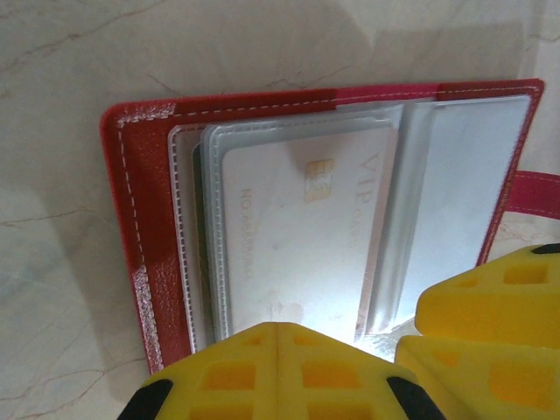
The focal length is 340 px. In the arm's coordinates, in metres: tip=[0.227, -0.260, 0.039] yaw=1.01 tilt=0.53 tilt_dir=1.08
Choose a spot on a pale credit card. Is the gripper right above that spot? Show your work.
Pale credit card: at (306, 199)
Spot straight below the gripper: (256, 314)
Gap right in the image: about 0.016 m
Gap up in the image: about 0.035 m
Image right, in the arm's axes = (cos(yaw), sin(yaw)) = (cos(1.01), sin(1.01)) = (0.532, 0.847)
Image up, in the arm's axes = (-sin(yaw), cos(yaw)) = (-0.847, 0.532)
Move = gap right * image right + gap up * image up = 0.016 * (0.532, 0.847) + 0.035 * (-0.847, 0.532) = (-0.021, 0.032) m
New position = tip + move = (0.227, -0.260) + (-0.021, 0.032) = (0.206, -0.228) m
Length of the move = sqrt((-0.021)^2 + 0.032^2) = 0.038 m
Lined up (within 0.02 m)? 0.038 >= 0.02, so no
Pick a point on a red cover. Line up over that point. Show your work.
Red cover: at (135, 129)
Spot straight below the gripper: (256, 314)
Gap right in the image: about -0.024 m
Gap up in the image: about 0.057 m
Image right, in the arm's axes = (cos(yaw), sin(yaw)) = (cos(1.01), sin(1.01)) = (0.532, 0.847)
Image up, in the arm's axes = (-sin(yaw), cos(yaw)) = (-0.847, 0.532)
Move = gap right * image right + gap up * image up = -0.024 * (0.532, 0.847) + 0.057 * (-0.847, 0.532) = (-0.061, 0.010) m
New position = tip + move = (0.227, -0.260) + (-0.061, 0.010) = (0.166, -0.250) m
Length of the move = sqrt((-0.061)^2 + 0.010^2) = 0.062 m
Already lined up (within 0.02 m)? 0.062 >= 0.02, so no
